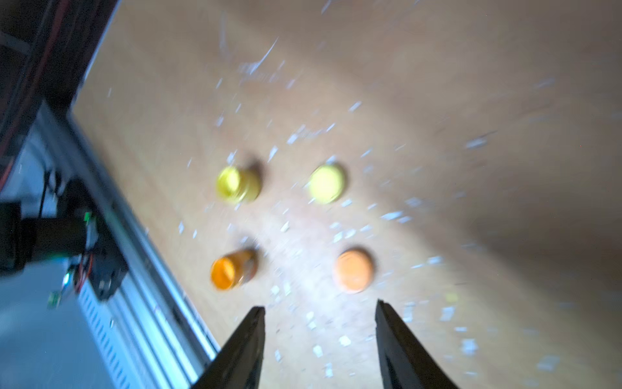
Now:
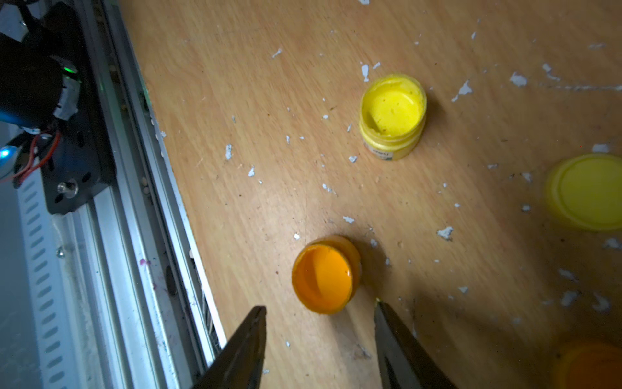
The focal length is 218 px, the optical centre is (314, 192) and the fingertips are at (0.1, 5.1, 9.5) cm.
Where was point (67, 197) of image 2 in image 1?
[106, 289]
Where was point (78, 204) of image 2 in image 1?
[113, 290]
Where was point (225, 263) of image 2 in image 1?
[196, 289]
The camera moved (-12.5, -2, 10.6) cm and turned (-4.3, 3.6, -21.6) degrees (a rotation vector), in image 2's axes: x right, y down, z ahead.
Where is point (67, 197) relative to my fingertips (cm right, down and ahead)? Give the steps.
Match in image 1: (106, 289)
Lens distortion: small, but non-square pixels can throw off triangulation
Estimated depth ≈ 18.8 cm
Right of the camera = (x - centre x) * depth / focal length = (67 - 314) * 18.8 / 218 = -21.3 cm
Down from the camera = (y - centre y) * depth / focal length = (197 - 192) * 18.8 / 218 = 0.4 cm
From the fingertips = (right, down, depth) - fingertips = (-21.3, 0.4, 18.8) - (0.1, 5.1, 9.5) = (-21.4, -4.7, 9.3) cm
Would closing now pinch that exact spot? no
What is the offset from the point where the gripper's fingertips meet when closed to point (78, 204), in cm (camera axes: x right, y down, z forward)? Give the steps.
Match in image 1: (113, 290)
Lens distortion: small, but non-square pixels can throw off triangulation
Estimated depth ≈ 19.4 cm
Right of the camera = (x - centre x) * depth / focal length = (78 - 314) * 19.4 / 218 = -21.0 cm
Down from the camera = (y - centre y) * depth / focal length = (204 - 192) * 19.4 / 218 = 1.1 cm
From the fingertips = (right, down, depth) - fingertips = (-21.0, 1.1, 19.4) - (0.1, 5.1, 9.5) = (-21.1, -4.0, 9.9) cm
Would closing now pinch that exact spot? no
